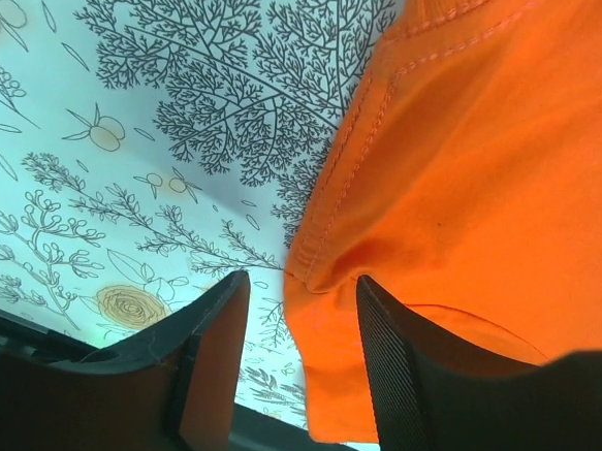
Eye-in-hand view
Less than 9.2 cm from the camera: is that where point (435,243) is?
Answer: No
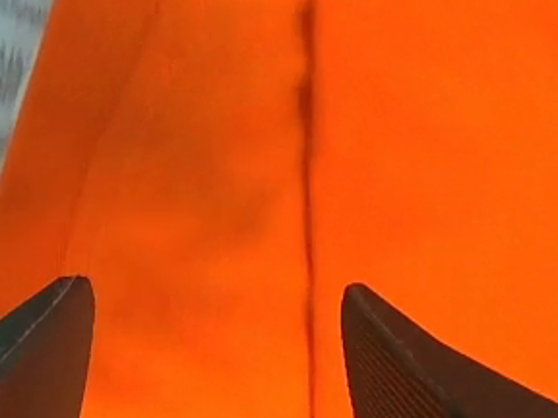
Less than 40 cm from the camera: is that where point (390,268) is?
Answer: Yes
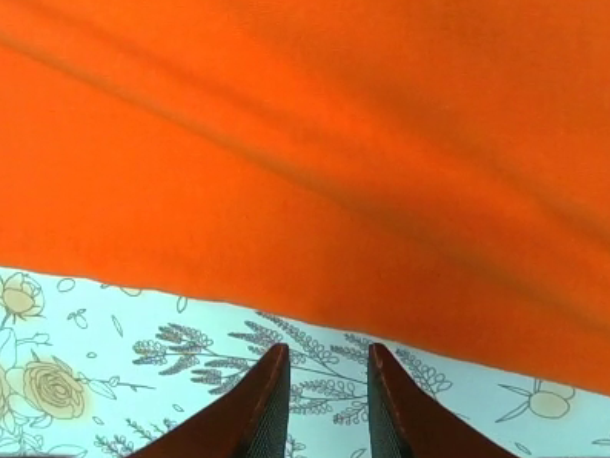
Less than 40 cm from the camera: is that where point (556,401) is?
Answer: Yes
